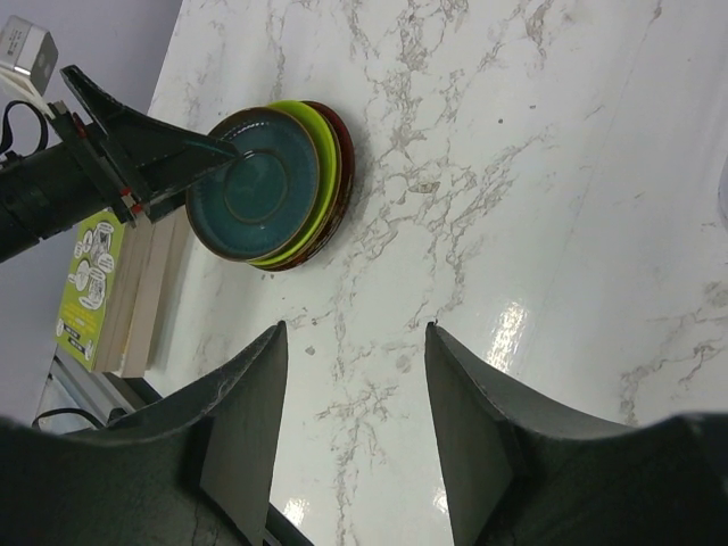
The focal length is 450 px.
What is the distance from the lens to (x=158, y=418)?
3.00 inches

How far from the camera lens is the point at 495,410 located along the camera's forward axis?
0.259ft

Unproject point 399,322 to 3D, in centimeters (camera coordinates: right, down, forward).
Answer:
(2.9, 3.7, 33.9)

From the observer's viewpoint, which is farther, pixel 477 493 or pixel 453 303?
pixel 453 303

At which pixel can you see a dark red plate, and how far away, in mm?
(347, 171), 360 mm

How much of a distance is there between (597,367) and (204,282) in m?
0.390

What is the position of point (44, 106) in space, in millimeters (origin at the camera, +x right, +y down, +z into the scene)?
(-228, -121, 317)

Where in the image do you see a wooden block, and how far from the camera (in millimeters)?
(148, 298), 489 millimeters

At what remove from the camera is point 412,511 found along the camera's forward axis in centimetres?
31.2

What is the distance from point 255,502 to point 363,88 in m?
0.365

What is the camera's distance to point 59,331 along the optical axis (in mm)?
527

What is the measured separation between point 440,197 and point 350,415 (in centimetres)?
18.4

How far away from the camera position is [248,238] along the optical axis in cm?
39.3

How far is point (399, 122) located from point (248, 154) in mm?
142

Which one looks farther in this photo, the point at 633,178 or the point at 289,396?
the point at 289,396

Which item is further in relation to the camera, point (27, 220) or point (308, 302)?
point (308, 302)

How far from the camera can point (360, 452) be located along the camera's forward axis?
0.344 m

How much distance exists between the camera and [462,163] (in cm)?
32.7

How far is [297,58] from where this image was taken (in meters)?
0.451
